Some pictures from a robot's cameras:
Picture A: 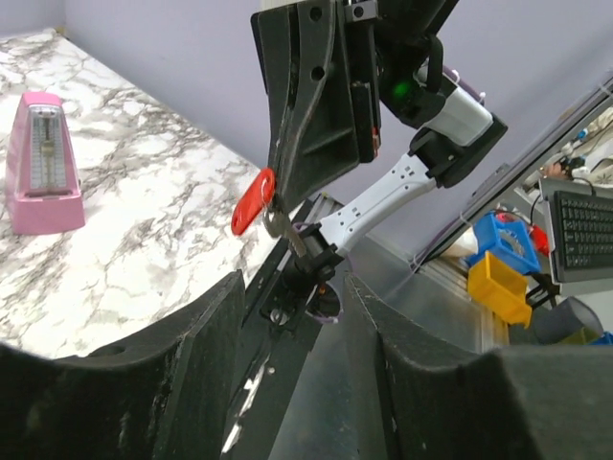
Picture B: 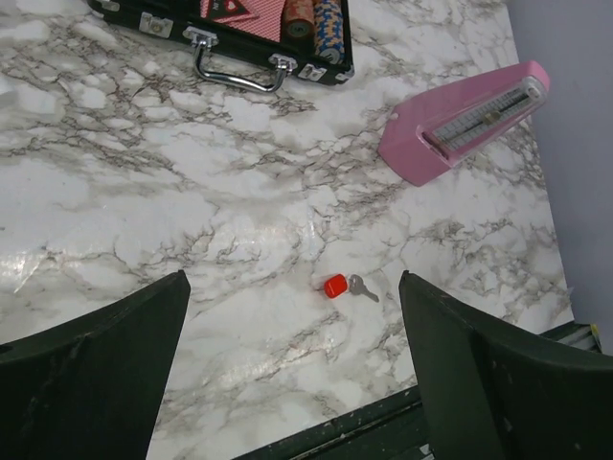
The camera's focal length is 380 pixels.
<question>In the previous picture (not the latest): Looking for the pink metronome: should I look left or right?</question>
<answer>Left.</answer>
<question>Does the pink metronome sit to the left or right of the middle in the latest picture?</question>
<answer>Right.</answer>
